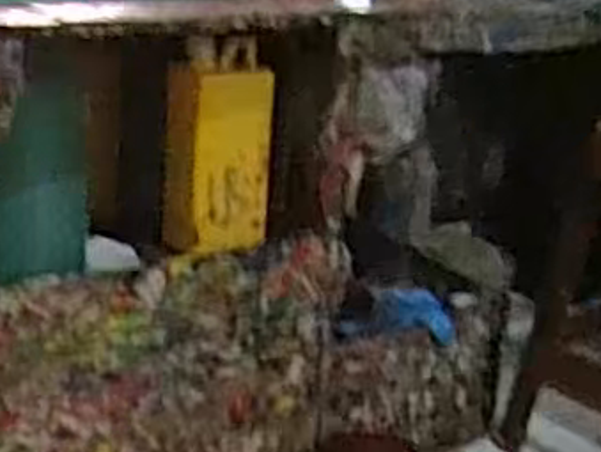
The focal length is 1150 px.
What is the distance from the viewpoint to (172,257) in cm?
102.5

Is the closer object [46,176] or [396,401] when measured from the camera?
[46,176]

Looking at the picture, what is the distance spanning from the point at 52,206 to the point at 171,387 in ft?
0.656

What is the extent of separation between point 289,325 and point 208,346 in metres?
0.098

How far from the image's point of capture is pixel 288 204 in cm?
113.5

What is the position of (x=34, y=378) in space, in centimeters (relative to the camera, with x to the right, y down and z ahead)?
(-22.6, 12.9, 97.7)

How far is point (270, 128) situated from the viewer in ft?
3.677

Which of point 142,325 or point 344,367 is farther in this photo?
point 344,367

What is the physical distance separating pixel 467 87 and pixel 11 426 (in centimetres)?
133.2

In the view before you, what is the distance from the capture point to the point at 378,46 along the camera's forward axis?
111.6 cm

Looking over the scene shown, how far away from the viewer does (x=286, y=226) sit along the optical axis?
1142mm

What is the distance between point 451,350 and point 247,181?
1.284 feet

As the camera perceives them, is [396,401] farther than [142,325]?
Yes

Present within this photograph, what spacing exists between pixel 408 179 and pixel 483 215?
318 mm

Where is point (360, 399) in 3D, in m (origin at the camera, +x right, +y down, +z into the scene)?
(0.067, 0.193, 1.289)

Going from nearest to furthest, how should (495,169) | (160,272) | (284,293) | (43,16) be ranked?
(43,16), (160,272), (284,293), (495,169)

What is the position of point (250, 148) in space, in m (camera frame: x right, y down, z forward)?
(-0.049, -0.076, 1.116)

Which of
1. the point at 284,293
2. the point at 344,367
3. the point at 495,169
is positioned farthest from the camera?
the point at 495,169

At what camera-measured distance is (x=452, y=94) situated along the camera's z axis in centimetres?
212.6

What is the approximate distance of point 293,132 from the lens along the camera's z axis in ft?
3.644

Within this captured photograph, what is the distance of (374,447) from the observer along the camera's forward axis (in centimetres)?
122.8

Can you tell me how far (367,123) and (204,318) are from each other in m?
0.260

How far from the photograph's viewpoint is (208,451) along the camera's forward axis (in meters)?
1.127
